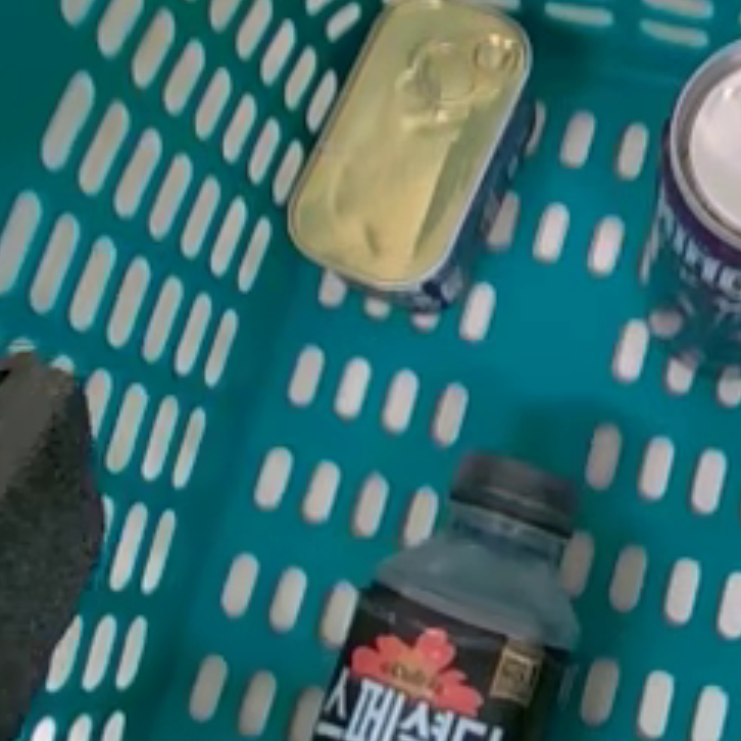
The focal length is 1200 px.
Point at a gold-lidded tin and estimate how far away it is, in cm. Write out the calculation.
Location: (408, 173)
Endpoints: (359, 287), (479, 6)
Size in the image = √((479 − 359)² + (287 − 6)²) = 306 px
Physical size ≈ 10.6 cm
Depth = focal length × physical size ÷ size in the image = 1200 × 10.6 ÷ 306 = 41.6 cm
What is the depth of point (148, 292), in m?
0.355
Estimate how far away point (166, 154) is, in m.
0.352
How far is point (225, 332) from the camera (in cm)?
39.8
